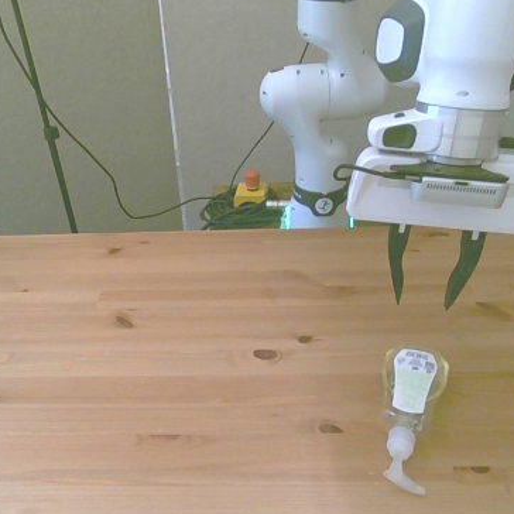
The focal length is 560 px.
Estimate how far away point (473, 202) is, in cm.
56.8
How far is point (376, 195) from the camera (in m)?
0.582
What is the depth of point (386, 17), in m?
0.582
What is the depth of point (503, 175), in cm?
55.3
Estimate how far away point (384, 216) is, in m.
0.589
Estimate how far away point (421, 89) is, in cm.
54.5
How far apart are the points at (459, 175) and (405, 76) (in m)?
0.114
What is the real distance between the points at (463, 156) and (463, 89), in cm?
6.0
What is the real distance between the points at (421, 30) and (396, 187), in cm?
15.0
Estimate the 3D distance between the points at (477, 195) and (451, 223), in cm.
3.8
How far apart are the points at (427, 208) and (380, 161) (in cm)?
7.1
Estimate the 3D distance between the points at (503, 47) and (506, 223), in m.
0.174
